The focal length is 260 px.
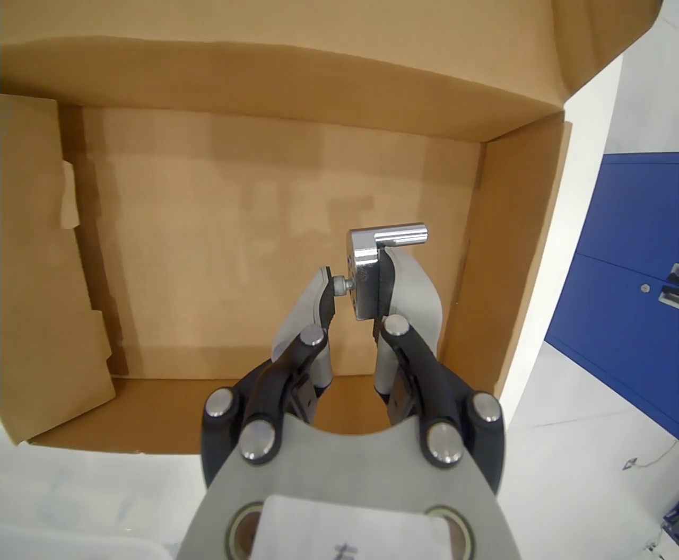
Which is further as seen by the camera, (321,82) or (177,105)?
(177,105)

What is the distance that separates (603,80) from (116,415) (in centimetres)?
45.4

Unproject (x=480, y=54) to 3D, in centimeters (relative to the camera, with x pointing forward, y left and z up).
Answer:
(10.8, -5.8, 9.5)

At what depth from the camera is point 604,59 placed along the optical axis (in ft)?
0.336

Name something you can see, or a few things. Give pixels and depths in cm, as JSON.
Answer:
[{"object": "box", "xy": [266, 69], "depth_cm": 10.8}]

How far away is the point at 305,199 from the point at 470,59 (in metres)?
0.117

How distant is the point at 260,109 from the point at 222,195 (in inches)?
2.37

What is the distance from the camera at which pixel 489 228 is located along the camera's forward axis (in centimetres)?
18.1

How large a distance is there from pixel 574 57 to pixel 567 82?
0.012 meters

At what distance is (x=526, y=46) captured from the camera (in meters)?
0.113

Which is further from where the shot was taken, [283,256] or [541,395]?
[541,395]

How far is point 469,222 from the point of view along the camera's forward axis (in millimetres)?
202

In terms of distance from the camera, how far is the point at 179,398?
0.184m

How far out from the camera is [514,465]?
4.897 feet

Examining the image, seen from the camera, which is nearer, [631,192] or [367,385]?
[367,385]

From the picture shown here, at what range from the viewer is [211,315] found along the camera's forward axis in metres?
0.191

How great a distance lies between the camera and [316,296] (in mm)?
109

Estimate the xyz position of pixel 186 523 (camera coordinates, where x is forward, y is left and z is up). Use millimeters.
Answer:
(273, 201, -310)
